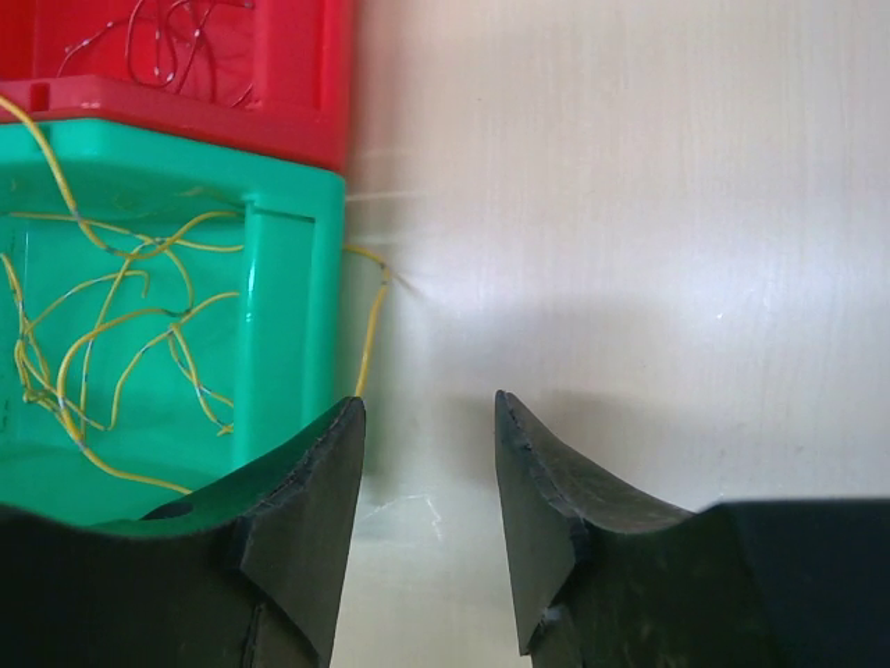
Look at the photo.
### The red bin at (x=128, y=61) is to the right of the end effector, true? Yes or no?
No.

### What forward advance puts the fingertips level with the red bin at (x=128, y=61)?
Still 14.6 centimeters.

